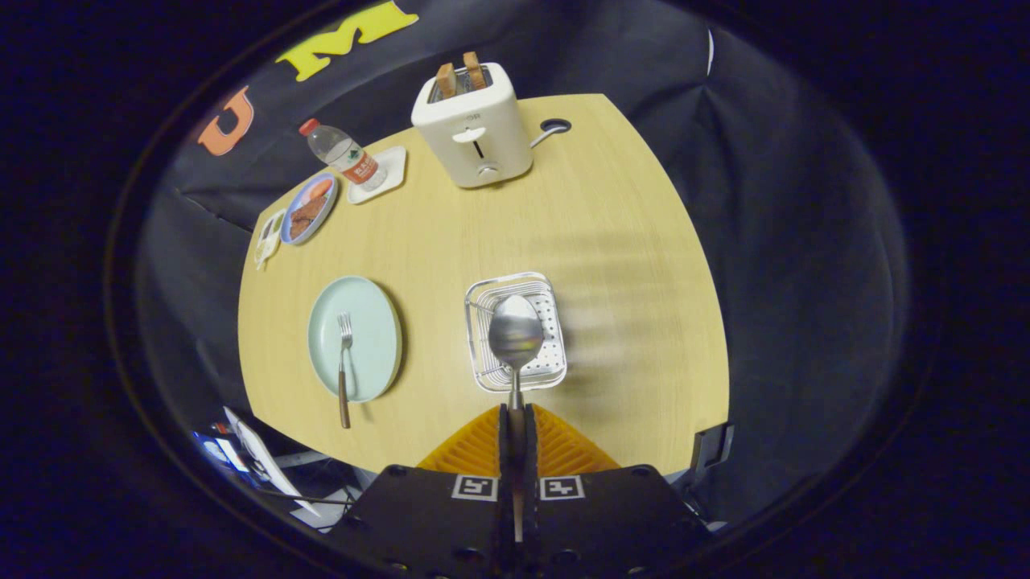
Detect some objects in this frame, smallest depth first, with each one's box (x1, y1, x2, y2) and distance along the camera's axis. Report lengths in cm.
- white toaster: [411, 63, 533, 188], 24.0 cm
- light green plate: [307, 276, 402, 402], 31.5 cm
- white square tray: [343, 146, 406, 204], 41.7 cm

